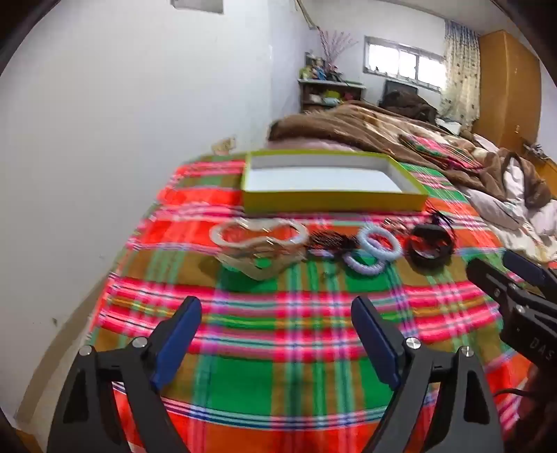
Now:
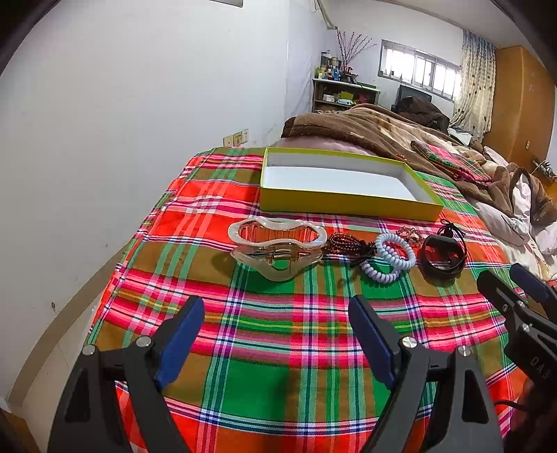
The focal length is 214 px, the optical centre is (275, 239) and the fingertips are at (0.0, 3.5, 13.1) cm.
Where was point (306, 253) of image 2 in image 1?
[288, 251]
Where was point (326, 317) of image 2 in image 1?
[310, 312]
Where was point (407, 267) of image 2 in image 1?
[392, 258]
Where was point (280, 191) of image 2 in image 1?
[264, 193]
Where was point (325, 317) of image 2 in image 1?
[309, 312]
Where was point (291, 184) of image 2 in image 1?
[275, 185]
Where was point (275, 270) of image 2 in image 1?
[259, 270]
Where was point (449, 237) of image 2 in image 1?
[437, 225]
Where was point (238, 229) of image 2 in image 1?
[222, 232]
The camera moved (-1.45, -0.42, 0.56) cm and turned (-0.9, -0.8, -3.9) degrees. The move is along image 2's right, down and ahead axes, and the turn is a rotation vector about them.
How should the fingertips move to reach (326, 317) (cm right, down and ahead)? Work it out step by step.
Match in image 1: (310, 312)
Lens distortion: too large to triangulate
Depth by eye ≈ 16.5 cm
Right of the camera ≈ 4.2 cm
Down from the camera ≈ 6.5 cm
From the fingertips = (right, down, depth) - fingertips = (4.2, 6.5, 16.5) - (0.0, 3.5, 13.1) = (4.2, 3.0, 3.4) cm
If I closed now, would that point be between the fingertips? no
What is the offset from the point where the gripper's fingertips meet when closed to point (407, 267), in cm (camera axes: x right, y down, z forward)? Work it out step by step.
Match in image 1: (392, 258)
Lens distortion: too large to triangulate
Depth by eye ≈ 18.9 cm
Right of the camera ≈ 13.6 cm
Down from the camera ≈ 2.9 cm
From the fingertips = (right, down, depth) - fingertips = (13.6, 2.9, 18.9) - (0.0, 3.5, 13.1) = (13.6, -0.6, 5.8) cm
If I closed now, would that point be between the fingertips? no
